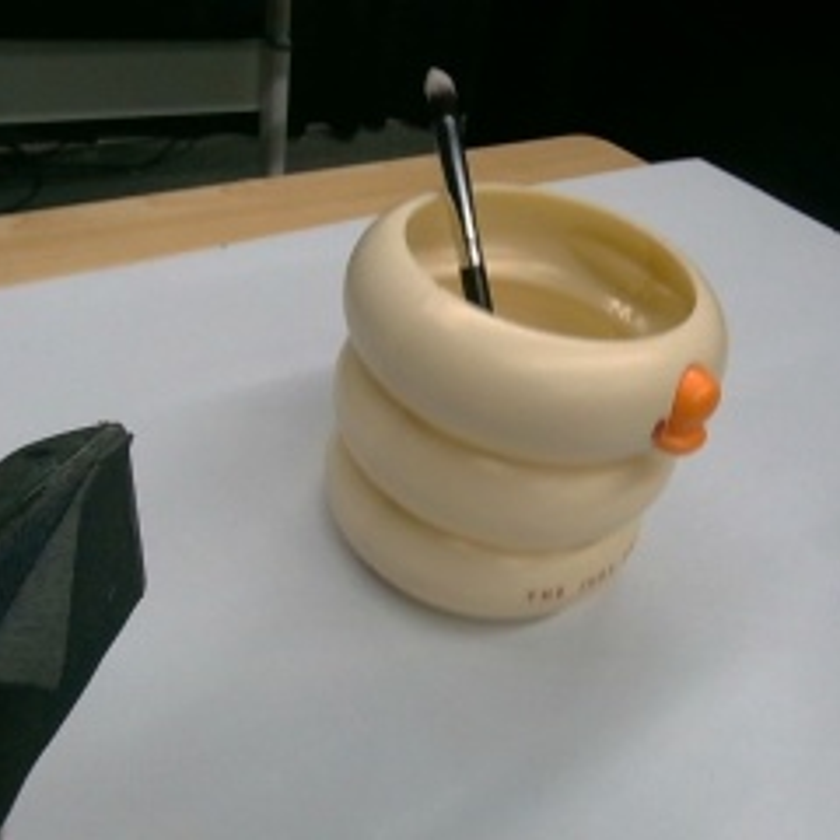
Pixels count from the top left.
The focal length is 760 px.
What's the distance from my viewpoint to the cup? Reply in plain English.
The cup has a depth from the camera of 17.0 centimetres.
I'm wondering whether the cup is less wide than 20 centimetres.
Yes.
